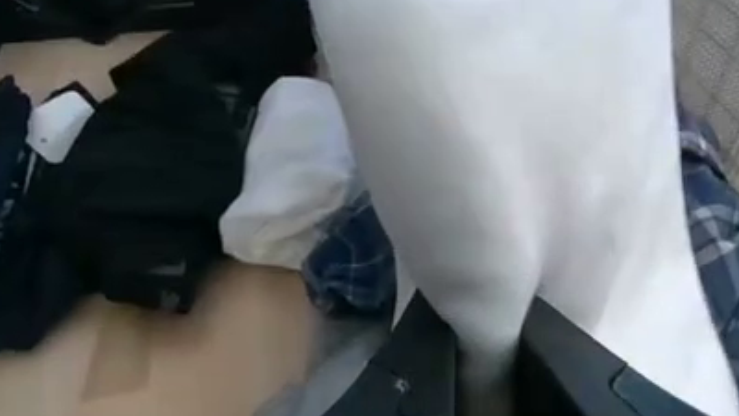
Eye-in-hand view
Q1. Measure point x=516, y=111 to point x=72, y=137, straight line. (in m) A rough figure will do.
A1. approximately 0.39 metres

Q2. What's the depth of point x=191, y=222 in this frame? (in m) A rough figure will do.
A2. approximately 0.35 metres

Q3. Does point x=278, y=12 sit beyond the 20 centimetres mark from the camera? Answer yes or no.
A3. yes

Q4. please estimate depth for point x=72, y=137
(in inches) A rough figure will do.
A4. approximately 16 inches

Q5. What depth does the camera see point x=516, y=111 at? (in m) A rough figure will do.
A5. approximately 0.09 metres

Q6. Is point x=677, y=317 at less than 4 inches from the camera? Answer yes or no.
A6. no

